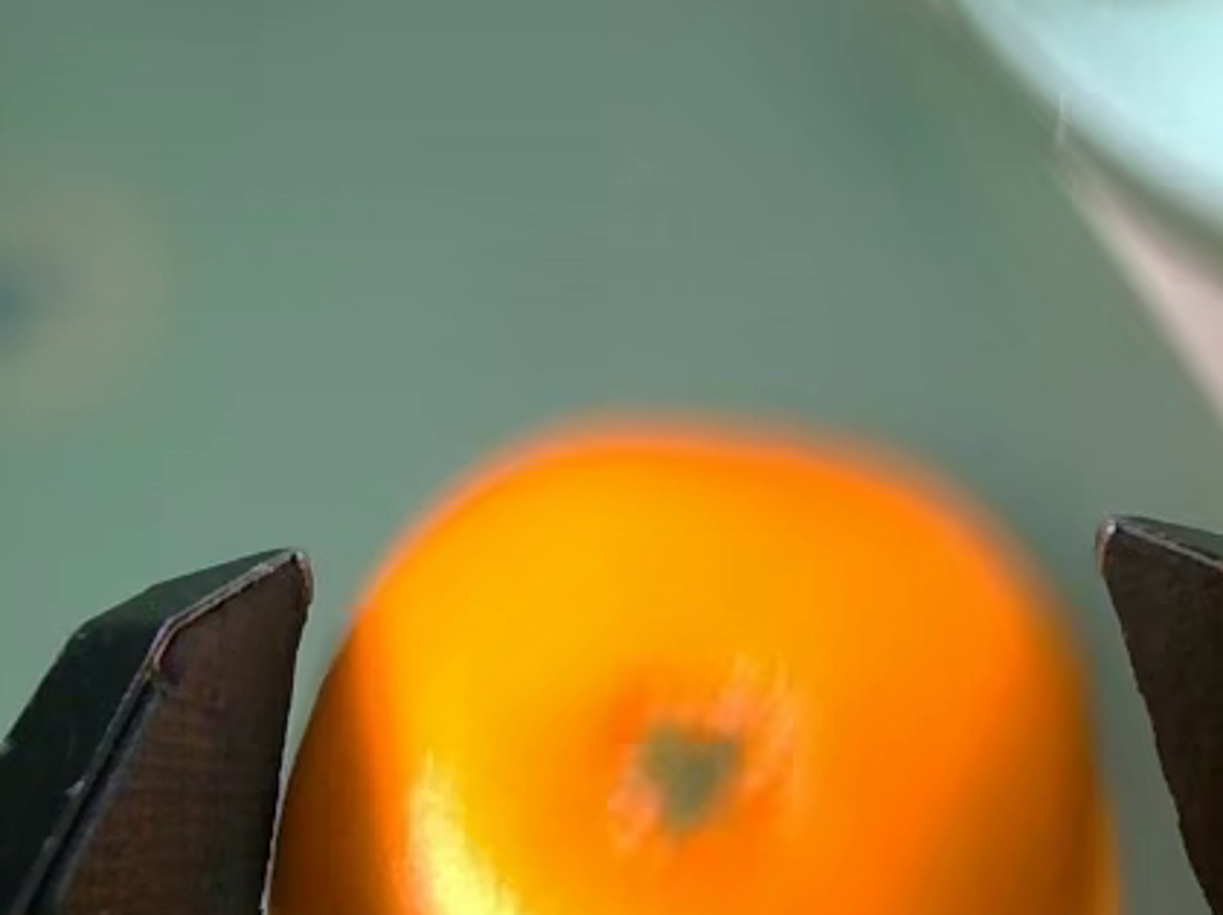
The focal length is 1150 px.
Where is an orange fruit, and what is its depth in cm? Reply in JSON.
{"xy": [695, 881], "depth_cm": 8.2}
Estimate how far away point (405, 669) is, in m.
0.093
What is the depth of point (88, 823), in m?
0.061
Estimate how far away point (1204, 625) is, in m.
0.085
